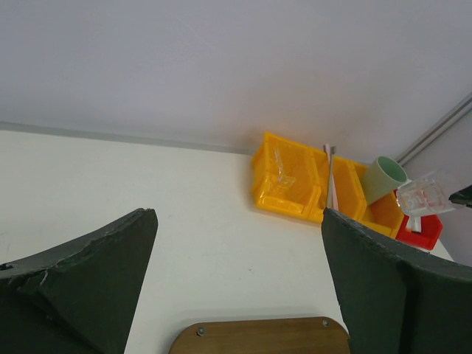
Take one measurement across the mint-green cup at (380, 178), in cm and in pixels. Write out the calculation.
Physical size ≈ 7.7 cm
Endpoints: (371, 164), (389, 192)
Size in pixels = sqrt((389 - 371)^2 + (192 - 164)^2) = 33 px
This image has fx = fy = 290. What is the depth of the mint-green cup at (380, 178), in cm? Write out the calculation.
Depth = focal length * physical size / size in pixels = 290 * 7.7 / 33 = 67.7 cm
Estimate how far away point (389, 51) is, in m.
0.604
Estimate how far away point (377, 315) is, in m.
0.088
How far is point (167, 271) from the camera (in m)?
0.463
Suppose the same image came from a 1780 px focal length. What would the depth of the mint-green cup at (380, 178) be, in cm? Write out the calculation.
Depth = focal length * physical size / size in pixels = 1780 * 7.7 / 33 = 415.3 cm
